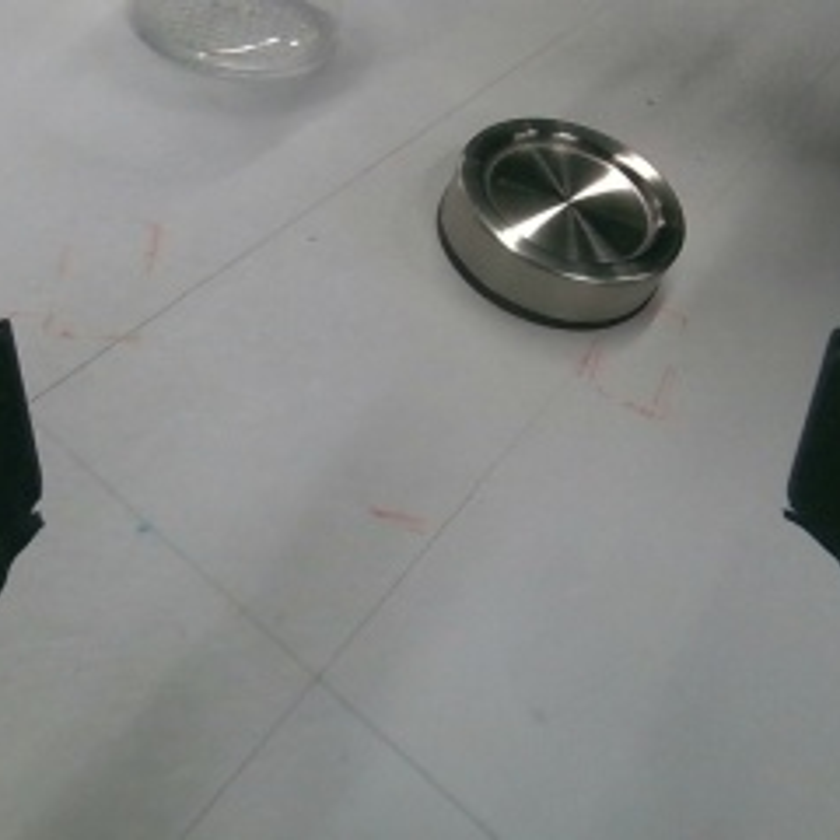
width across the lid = 7 cm
